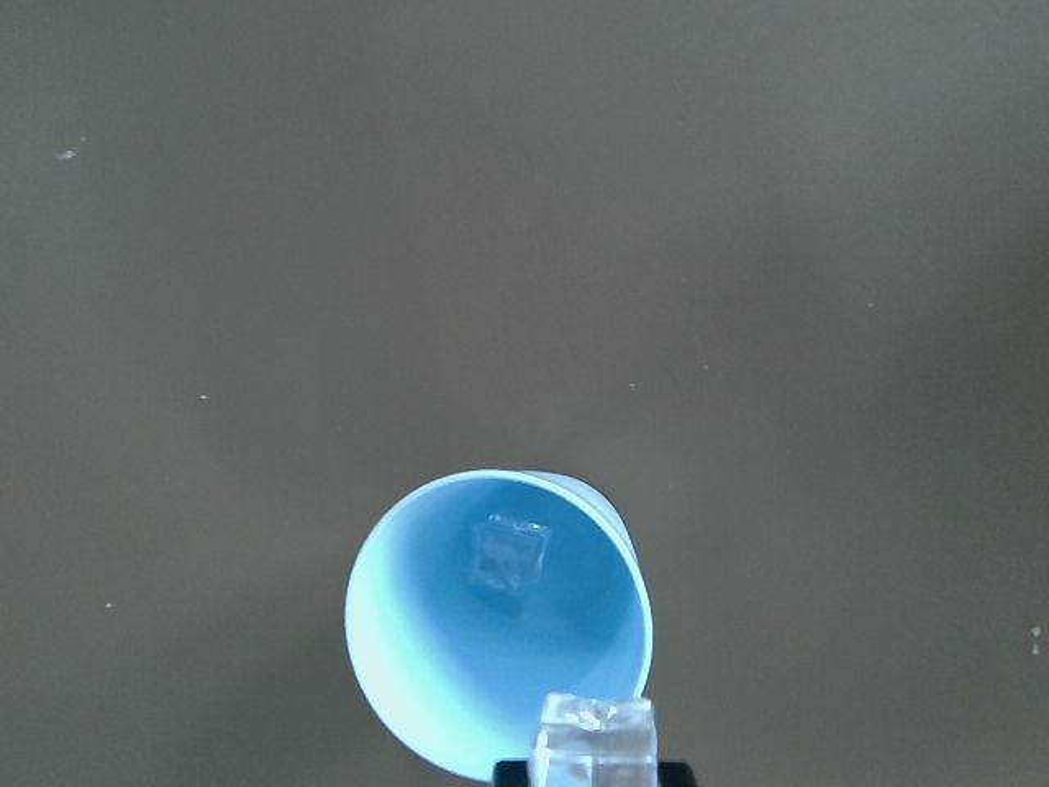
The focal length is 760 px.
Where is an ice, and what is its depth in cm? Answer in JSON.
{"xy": [592, 741], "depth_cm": 13.1}
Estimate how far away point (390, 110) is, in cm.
27.8
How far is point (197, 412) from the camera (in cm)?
29.5
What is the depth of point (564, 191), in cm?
26.4
